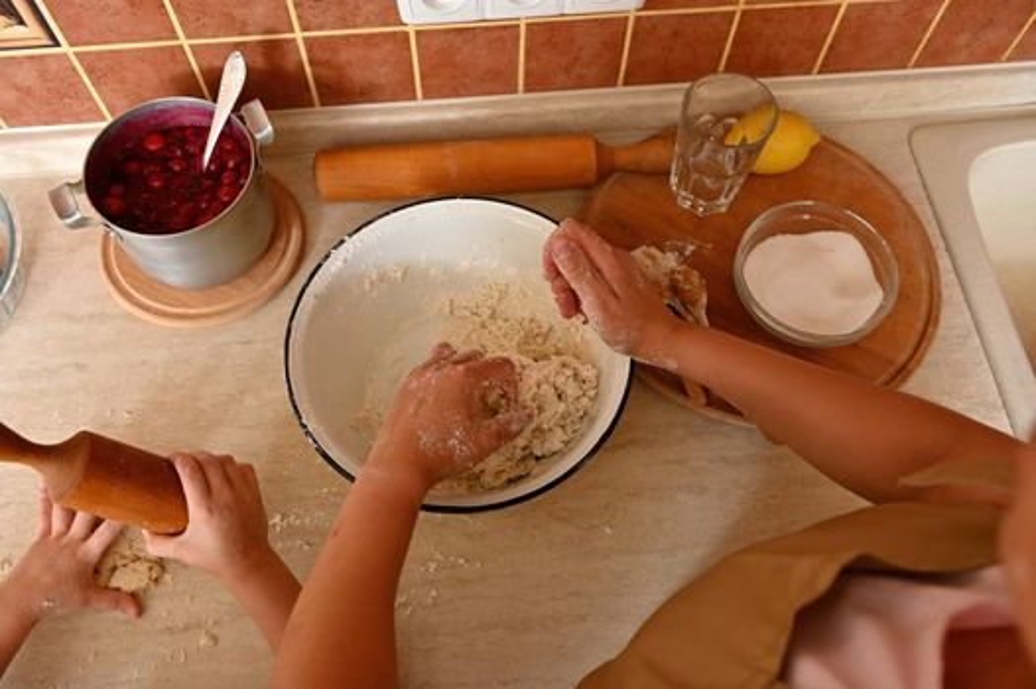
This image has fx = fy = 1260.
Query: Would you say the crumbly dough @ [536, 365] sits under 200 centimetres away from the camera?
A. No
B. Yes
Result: B
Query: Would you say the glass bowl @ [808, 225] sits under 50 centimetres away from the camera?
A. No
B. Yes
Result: A
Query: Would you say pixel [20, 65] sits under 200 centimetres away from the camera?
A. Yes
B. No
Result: A
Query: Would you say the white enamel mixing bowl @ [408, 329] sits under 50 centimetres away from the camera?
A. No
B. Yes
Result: A
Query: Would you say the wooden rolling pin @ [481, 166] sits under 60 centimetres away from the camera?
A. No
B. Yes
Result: A
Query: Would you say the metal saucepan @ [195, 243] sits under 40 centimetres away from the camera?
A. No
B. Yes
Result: A
